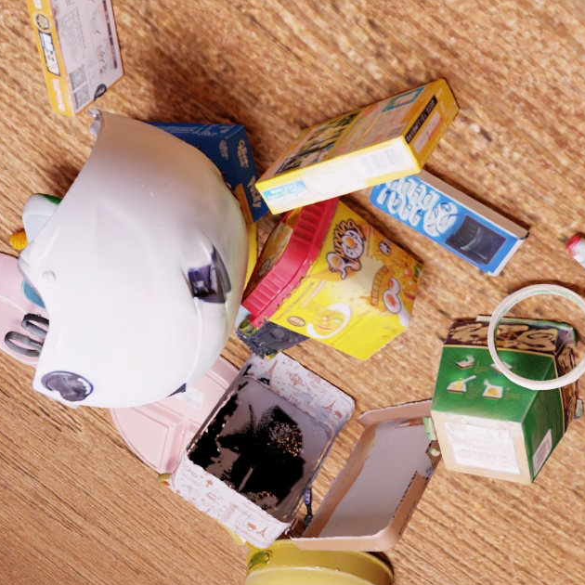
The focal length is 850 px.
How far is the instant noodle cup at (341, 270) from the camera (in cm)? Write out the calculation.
Endpoints: (247, 288), (418, 288)
Real span ≈ 14.8 cm
Span in the image = 418 − 247 = 171 px
Depth = focal length × real span / span in the image = 850 × 14.8 / 171 = 73.6 cm
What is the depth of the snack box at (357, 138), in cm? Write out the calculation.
Endpoints: (255, 185), (458, 111)
Real span ≈ 16.3 cm
Span in the image = √((458 − 255)² + (185 − 111)²) = 216 px
Depth = focal length × real span / span in the image = 850 × 16.3 / 216 = 64.1 cm
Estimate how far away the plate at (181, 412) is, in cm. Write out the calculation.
Endpoints: (116, 427), (237, 370)
Real span ≈ 16.3 cm
Span in the image = √((237 − 116)² + (427 − 370)²) = 134 px
Depth = focal length × real span / span in the image = 850 × 16.3 / 134 = 103.4 cm
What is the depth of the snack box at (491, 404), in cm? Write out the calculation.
Endpoints: (508, 317), (508, 481)
Real span ≈ 14.3 cm
Span in the image = 481 − 317 = 164 px
Depth = focal length × real span / span in the image = 850 × 14.3 / 164 = 74.1 cm
